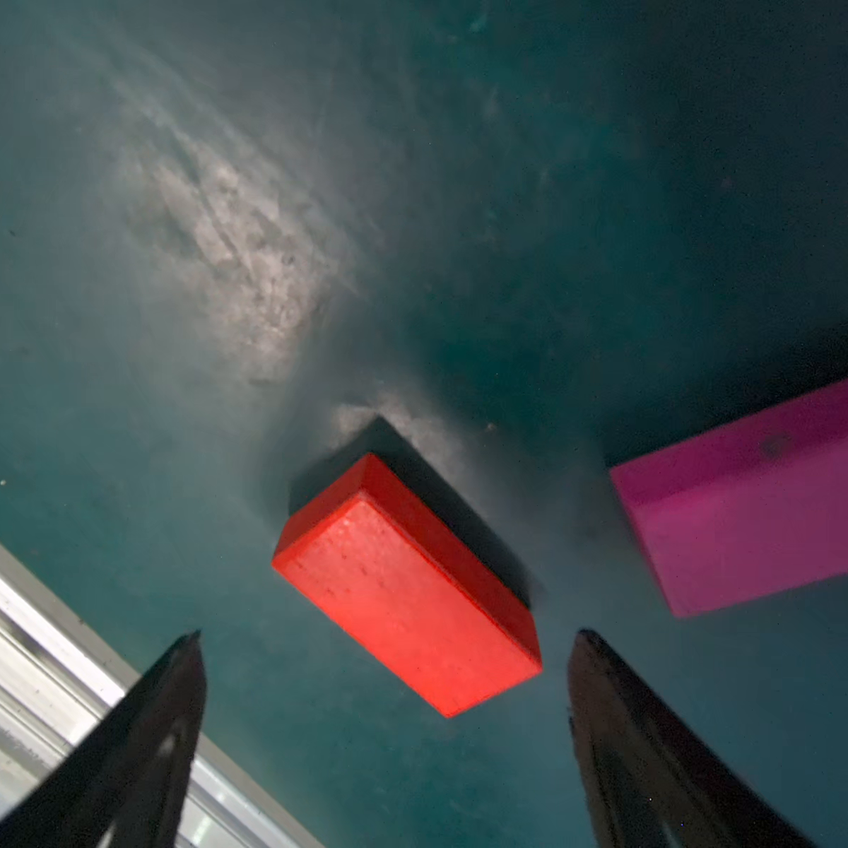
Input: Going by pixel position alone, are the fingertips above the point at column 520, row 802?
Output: Yes
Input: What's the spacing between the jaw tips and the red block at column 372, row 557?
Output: Roughly 22 mm
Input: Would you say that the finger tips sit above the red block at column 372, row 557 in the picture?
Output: No
